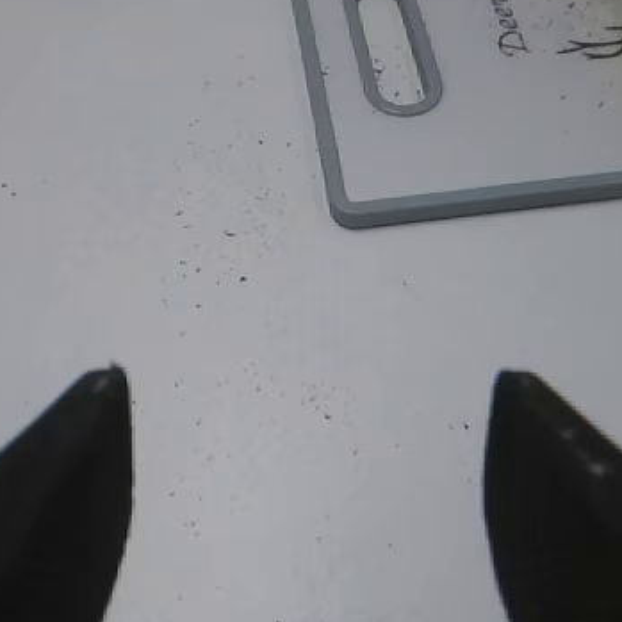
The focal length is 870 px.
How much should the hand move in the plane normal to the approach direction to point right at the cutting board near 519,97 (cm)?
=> right: 10.9, then down: 3.1
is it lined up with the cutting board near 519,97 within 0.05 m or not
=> No
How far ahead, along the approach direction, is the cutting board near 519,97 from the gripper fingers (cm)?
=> 32.9
